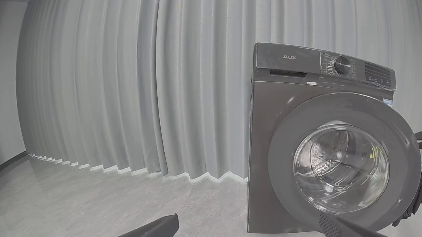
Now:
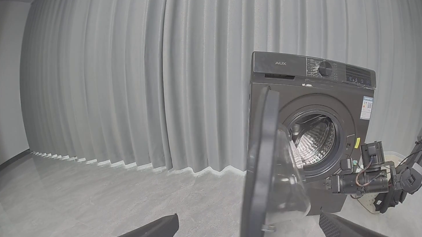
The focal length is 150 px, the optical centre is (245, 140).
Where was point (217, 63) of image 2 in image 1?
[215, 61]
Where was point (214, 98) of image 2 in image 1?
[212, 99]
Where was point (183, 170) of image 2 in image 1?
[180, 176]
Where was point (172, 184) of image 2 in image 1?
[166, 193]
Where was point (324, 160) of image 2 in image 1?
[336, 170]
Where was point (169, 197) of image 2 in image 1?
[163, 208]
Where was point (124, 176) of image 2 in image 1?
[117, 183]
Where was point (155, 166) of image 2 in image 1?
[150, 171]
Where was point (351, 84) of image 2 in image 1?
[371, 84]
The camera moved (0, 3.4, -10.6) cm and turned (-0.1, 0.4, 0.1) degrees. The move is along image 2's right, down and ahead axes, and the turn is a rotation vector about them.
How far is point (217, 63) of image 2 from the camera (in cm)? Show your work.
Same point in image 1: (215, 61)
Lens distortion: too large to triangulate
Depth by eye ≈ 99.7 cm
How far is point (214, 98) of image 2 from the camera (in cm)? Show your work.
Same point in image 1: (212, 99)
Lens distortion: small
Corrected for the turn = (212, 99) rotated by (0.1, -0.4, -0.1) degrees = (211, 99)
Shift in x = 211 - 214 = -3 px, too small to triangulate
Depth by eye ≈ 107.5 cm
